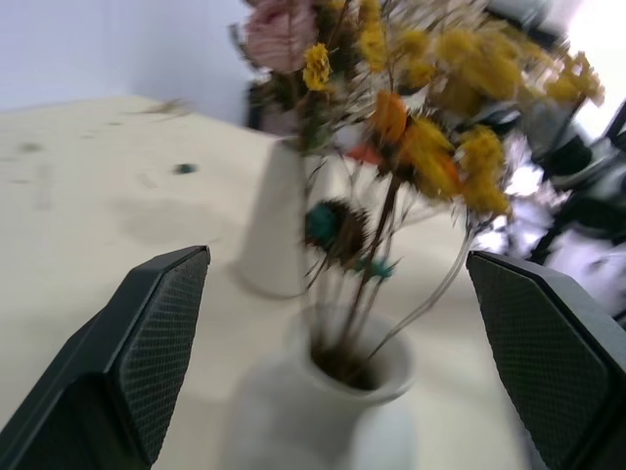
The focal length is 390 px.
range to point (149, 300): 6.8 centimetres
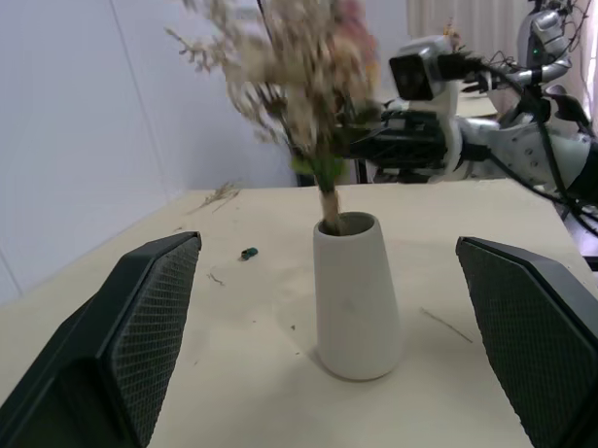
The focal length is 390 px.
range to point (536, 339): 7.0 centimetres
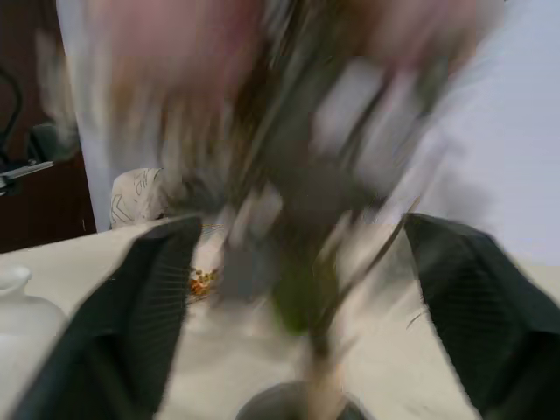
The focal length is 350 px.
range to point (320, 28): 8.0 centimetres
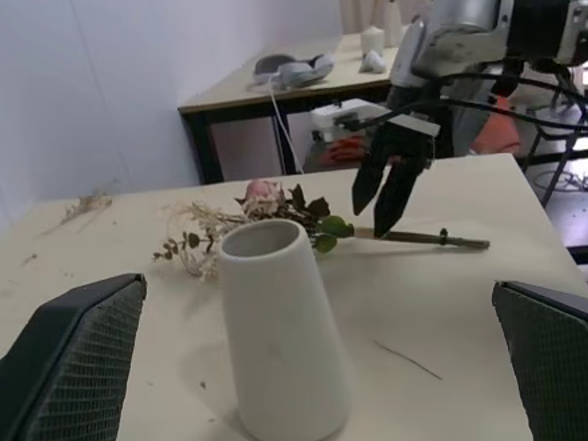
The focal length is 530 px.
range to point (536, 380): 8.8 centimetres
